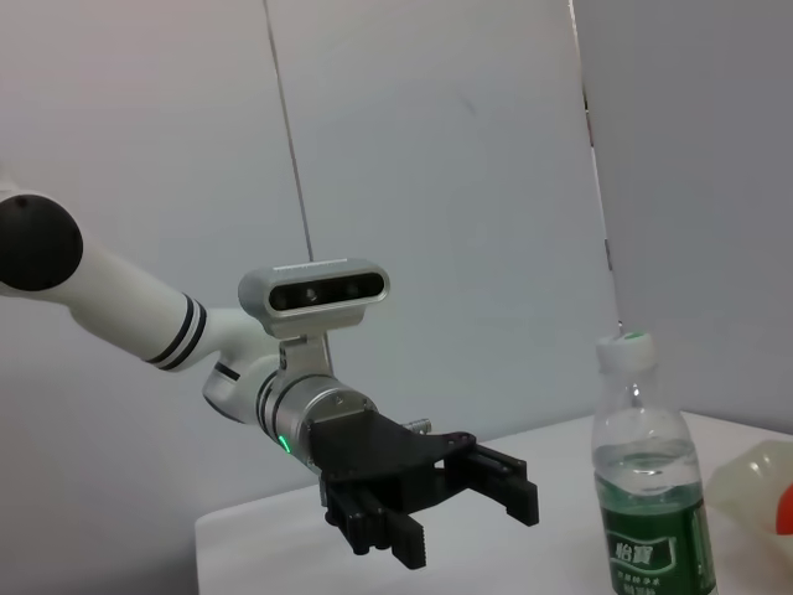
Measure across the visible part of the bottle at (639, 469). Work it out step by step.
Actual size ≈ 5.8 cm
Edge pixels: (595, 476), (698, 460)
Size in the image = √((698 − 595)² + (476 − 460)²) = 104 px
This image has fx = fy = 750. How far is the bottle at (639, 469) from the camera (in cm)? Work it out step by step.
Distance from the camera = focal length × actual size / size in the image = 750 × 5.8 / 104 = 41.8 cm
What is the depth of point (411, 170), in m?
0.920
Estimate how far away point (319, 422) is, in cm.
45.9
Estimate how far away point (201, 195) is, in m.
0.838
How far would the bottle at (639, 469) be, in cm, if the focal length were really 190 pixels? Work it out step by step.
Distance from the camera = focal length × actual size / size in the image = 190 × 5.8 / 104 = 10.6 cm
